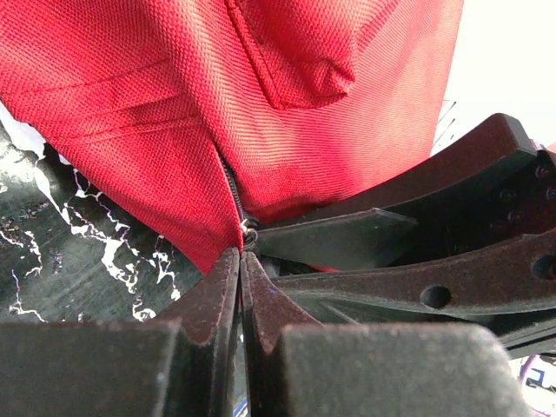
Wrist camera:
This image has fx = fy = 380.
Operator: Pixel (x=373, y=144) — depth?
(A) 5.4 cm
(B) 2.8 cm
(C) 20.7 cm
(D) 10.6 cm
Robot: (C)
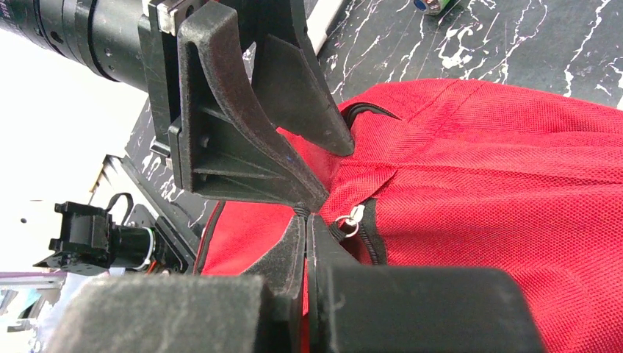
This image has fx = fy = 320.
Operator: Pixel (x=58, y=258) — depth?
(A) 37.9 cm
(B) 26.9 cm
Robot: (A)
